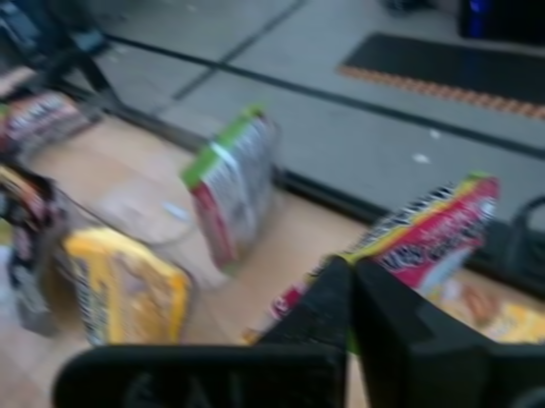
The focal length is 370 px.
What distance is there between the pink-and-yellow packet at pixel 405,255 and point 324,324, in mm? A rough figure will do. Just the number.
61

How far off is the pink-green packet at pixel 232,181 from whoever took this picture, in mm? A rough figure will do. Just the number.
314

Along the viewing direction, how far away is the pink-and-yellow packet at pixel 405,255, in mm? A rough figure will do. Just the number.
114

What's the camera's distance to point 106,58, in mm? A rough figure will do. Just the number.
2716

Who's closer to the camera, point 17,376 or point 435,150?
point 17,376

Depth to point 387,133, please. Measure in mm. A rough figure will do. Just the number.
1681

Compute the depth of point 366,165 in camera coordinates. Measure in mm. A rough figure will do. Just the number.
1583

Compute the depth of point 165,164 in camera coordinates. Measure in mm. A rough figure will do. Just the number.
526

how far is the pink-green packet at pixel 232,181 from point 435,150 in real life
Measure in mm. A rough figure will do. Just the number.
1467

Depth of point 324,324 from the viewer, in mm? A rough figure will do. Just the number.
63

